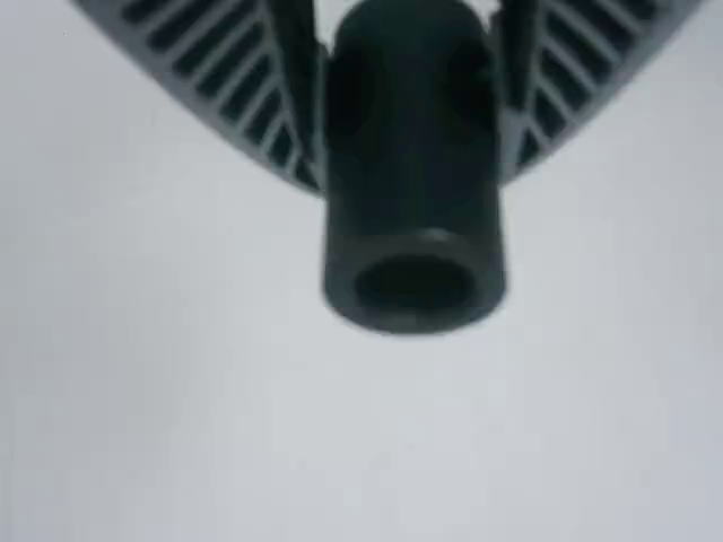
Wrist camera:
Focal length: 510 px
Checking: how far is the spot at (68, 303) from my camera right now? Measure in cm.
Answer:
It's about 24.8 cm away.
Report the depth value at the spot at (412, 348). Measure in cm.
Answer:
Roughly 27.3 cm from the viewpoint.
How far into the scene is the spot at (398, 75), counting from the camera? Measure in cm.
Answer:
Approximately 11.0 cm.
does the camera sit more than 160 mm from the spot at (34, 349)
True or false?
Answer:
True.
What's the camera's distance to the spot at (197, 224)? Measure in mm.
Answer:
About 241 mm.
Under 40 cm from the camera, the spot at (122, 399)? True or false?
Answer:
True.
